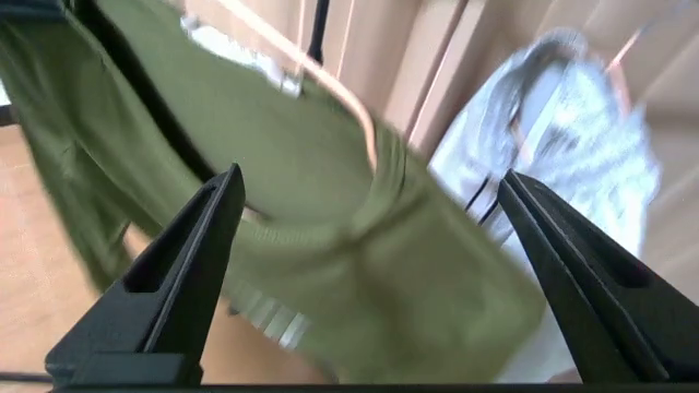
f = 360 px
Operator: Does the spot at pixel (632, 241) sit beyond the 41 cm mark from the camera? Write 1 for yes and 0 for no.
Robot: 0
Operator: depth of the spot at pixel (40, 344)
(in cm) Use a full sentence.
Robot: The spot at pixel (40, 344) sits 98.0 cm from the camera.
Operator: What's the camera depth reading for the spot at pixel (630, 126) (cm)? Use a full sentence.
Robot: From the lens, the spot at pixel (630, 126) is about 27.5 cm away.
Operator: i need the depth for the spot at pixel (61, 289)
(in cm) Use a full sentence.
Robot: The picture puts the spot at pixel (61, 289) at a depth of 107.7 cm.
Operator: Is the spot at pixel (612, 142) or is the spot at pixel (652, 217) the farther one from the camera? Use a full sentence.
Robot: Between the spot at pixel (612, 142) and the spot at pixel (652, 217), the greater distance from the camera belongs to the spot at pixel (652, 217).
Operator: depth of the spot at pixel (30, 302)
(in cm) Use a full sentence.
Robot: The camera sees the spot at pixel (30, 302) at a depth of 104.3 cm.
Operator: How far off is the spot at pixel (61, 289) from the spot at pixel (30, 302) (cm)? Use a full sentence.
Robot: The straight-line distance between the spot at pixel (30, 302) and the spot at pixel (61, 289) is 8.1 cm.
